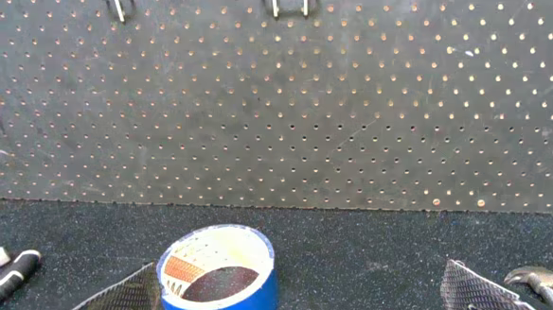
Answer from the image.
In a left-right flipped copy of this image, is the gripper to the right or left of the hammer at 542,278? right
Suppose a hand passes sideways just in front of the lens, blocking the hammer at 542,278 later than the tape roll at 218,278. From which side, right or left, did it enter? left
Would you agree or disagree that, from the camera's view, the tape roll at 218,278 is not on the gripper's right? agree
